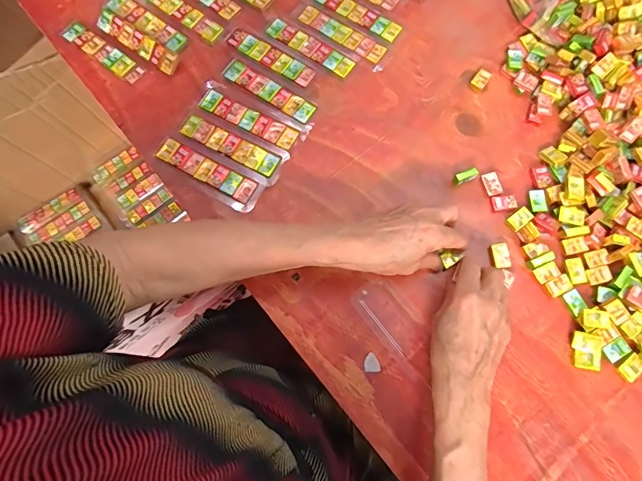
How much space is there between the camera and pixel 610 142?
390 mm

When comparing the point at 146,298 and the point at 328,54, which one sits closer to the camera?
the point at 146,298

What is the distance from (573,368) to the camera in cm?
37.4

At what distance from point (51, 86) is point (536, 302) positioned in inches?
29.67

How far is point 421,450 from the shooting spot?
0.37 m

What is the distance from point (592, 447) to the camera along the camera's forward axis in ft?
1.18

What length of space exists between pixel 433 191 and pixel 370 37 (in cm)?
21.4

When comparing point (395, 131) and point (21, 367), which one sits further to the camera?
point (395, 131)

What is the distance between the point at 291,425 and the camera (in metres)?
0.41

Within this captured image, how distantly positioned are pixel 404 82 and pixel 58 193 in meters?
0.73

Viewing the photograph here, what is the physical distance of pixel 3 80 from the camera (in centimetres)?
58.8

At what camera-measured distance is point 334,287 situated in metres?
0.42

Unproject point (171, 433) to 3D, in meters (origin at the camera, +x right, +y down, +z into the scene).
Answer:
(-0.097, 0.126, 0.273)

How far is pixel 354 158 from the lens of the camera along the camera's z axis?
1.473 ft

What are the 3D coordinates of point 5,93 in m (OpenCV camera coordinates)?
(-0.459, -0.218, 0.609)

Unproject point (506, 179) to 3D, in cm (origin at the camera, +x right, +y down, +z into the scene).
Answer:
(21.2, -7.0, 42.8)

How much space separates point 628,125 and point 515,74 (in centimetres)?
13.3

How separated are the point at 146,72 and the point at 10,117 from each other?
31.3 cm

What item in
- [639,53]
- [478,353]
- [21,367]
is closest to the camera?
[21,367]

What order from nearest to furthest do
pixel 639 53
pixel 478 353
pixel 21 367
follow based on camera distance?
pixel 21 367, pixel 478 353, pixel 639 53

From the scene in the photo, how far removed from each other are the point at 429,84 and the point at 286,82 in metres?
0.17

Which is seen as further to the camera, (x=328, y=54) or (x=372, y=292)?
(x=328, y=54)

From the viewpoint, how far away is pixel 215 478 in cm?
26.9
